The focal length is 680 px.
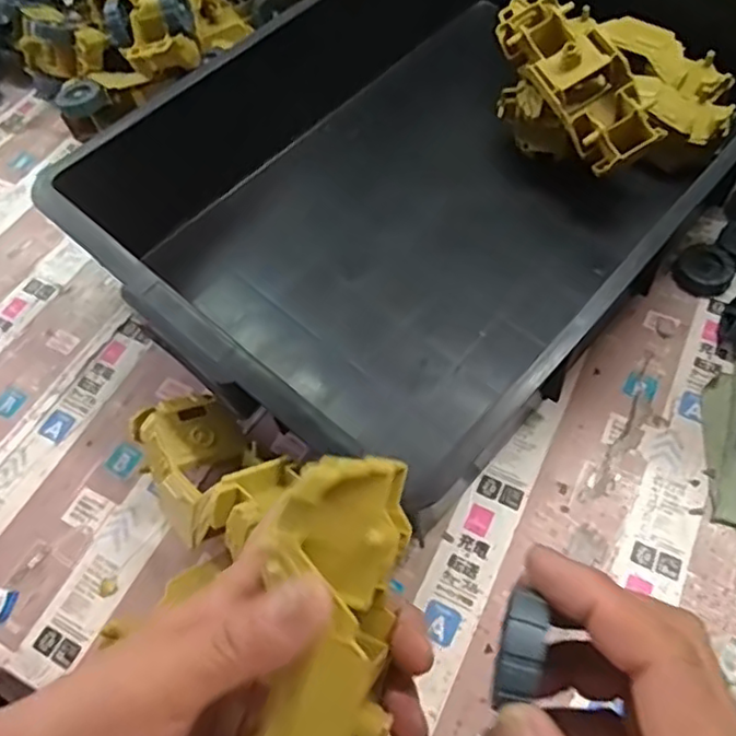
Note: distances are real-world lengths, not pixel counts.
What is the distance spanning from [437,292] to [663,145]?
0.684 ft

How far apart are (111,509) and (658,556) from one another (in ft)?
1.096

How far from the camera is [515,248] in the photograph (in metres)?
0.508

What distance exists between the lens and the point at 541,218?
523 millimetres

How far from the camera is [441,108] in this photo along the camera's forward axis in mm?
599

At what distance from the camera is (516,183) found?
54.6 centimetres

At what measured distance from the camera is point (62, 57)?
61.6 cm

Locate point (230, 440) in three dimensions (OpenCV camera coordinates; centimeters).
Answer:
(-8.0, 4.2, 40.5)

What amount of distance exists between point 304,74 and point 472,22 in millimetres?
202

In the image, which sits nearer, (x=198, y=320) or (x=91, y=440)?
(x=198, y=320)

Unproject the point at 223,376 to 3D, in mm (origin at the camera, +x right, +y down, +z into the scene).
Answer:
(-75, 4, 357)

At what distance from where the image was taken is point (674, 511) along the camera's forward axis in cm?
40.0

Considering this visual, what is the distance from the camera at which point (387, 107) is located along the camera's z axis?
0.601m

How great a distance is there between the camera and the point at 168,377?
482 millimetres

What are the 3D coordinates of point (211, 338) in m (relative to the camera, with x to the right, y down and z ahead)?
(-0.084, -0.016, 0.369)

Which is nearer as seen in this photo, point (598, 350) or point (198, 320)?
point (198, 320)

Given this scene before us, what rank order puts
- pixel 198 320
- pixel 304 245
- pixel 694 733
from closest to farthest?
pixel 694 733 < pixel 198 320 < pixel 304 245

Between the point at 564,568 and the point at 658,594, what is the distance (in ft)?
0.634

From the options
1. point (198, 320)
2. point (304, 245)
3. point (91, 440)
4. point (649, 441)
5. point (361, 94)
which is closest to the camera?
point (198, 320)

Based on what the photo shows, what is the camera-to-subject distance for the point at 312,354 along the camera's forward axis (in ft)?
1.574

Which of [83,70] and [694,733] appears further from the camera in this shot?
[83,70]

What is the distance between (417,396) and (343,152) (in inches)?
9.50

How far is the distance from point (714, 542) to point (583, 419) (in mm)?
102
